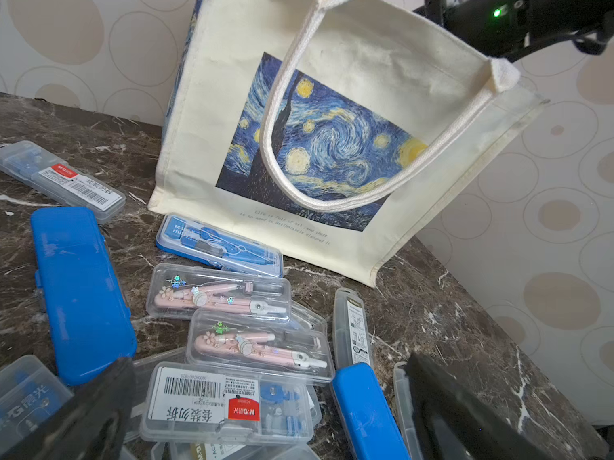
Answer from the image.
Laterally, the canvas bag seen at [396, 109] lies away from the gripper tips by 5.0 inches to the right.
Laterally, the plain blue case seen at [89, 312] lies away from the gripper tips by 5.6 inches to the left.
Laterally, the frosted plastic barcode-labelled compass case seen at [27, 161] lies away from the gripper tips by 10.1 inches to the left.
Along where the gripper points, the separation between its tips and the plain blue case seen at [89, 312] is 3.8 inches.
In the tool frame, the up-or-down offset from the tool line to the canvas bag is 2.2 inches up.
